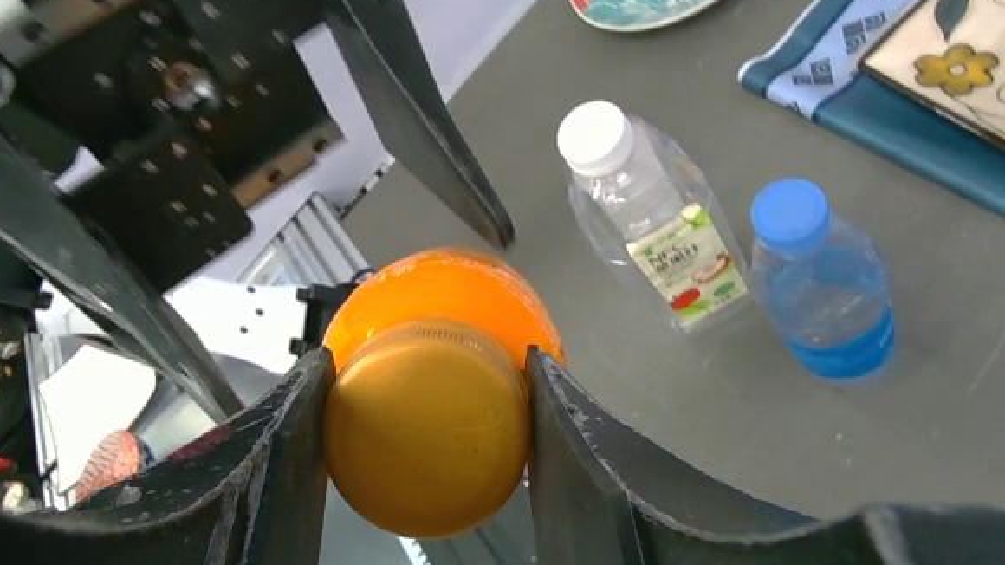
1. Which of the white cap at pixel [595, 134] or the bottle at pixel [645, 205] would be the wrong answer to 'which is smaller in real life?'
the bottle
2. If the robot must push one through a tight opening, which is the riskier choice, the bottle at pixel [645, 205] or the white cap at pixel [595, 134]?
the bottle
